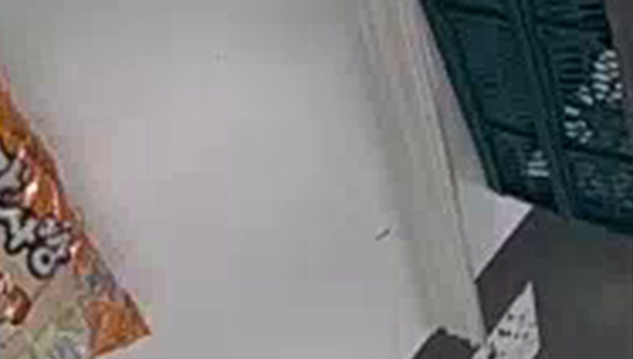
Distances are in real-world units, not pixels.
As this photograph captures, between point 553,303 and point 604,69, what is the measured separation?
2732 mm

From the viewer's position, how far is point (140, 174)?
0.360 meters

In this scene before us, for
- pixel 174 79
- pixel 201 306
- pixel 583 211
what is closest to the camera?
pixel 174 79

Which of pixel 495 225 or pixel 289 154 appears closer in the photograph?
pixel 289 154

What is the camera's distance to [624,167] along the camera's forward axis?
0.519m

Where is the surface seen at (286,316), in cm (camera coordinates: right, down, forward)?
(-2.1, 8.7, 48.7)

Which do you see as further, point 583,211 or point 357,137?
point 583,211

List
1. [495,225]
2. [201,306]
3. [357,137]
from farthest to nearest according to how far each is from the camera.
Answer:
[495,225], [357,137], [201,306]

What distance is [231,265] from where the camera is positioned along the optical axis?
43.4 cm

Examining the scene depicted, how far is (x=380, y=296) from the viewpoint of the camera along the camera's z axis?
56.8cm

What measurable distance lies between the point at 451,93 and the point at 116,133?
0.953 feet

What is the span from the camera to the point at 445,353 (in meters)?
2.477

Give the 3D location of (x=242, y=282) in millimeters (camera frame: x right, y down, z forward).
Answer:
(-45, 61, 444)

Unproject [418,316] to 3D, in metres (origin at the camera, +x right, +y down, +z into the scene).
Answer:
(0.077, 0.106, 0.618)

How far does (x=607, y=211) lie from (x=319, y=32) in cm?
26.9

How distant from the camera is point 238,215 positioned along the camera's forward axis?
1.392ft

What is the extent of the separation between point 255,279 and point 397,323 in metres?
0.179

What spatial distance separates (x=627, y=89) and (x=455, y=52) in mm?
116

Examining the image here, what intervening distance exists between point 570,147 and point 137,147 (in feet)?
1.019

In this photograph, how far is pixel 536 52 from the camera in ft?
1.551

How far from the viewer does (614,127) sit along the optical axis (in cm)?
49.1

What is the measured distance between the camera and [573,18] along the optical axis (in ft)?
1.428

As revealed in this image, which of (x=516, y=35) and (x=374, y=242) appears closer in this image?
(x=516, y=35)
